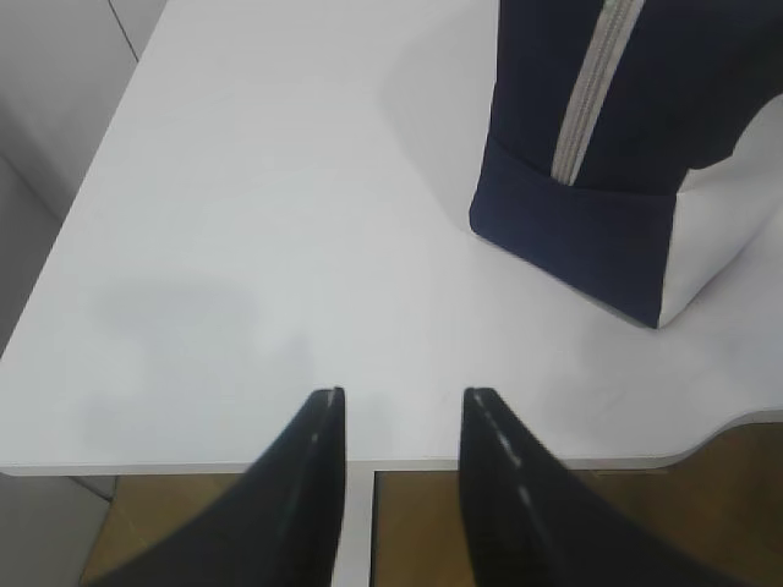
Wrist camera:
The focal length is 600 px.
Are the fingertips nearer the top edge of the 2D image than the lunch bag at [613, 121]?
no

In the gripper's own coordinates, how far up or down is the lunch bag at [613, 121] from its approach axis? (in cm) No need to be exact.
up: 5 centimetres

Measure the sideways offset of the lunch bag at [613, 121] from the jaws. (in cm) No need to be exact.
right: 8 centimetres

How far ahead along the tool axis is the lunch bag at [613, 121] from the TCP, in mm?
149 millimetres

